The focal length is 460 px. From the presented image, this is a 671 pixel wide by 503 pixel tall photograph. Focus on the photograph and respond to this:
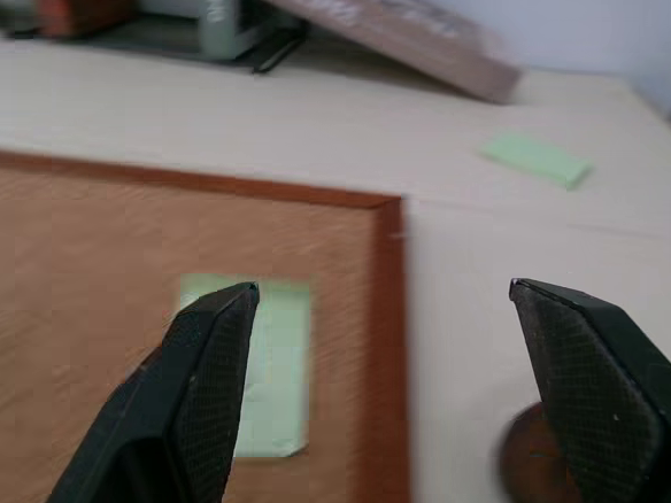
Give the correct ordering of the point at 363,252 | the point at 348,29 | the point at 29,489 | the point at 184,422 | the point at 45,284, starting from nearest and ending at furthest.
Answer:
the point at 184,422
the point at 29,489
the point at 45,284
the point at 363,252
the point at 348,29

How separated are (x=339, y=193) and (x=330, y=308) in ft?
0.314

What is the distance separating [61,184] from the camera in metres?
0.256

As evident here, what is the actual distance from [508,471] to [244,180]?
8.04 inches

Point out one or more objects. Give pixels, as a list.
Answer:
- note (267, 357)
- dark brown tray (540, 462)

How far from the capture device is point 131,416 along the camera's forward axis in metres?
0.060

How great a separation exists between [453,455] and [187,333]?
122 millimetres

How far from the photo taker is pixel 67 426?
5.59 inches

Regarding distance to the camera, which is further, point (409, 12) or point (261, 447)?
point (409, 12)

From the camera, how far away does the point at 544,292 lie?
9.0 centimetres

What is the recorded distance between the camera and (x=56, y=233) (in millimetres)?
219

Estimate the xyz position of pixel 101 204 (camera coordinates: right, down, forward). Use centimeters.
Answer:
(-12.6, -2.5, 24.2)

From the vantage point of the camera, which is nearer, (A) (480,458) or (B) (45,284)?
(A) (480,458)

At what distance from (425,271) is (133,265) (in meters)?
0.145

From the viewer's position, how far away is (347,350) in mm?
177

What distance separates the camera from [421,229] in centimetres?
27.2

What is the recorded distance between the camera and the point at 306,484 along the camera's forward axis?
0.134 m

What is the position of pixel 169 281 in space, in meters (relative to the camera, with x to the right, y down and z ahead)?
(-0.073, 0.014, 0.199)
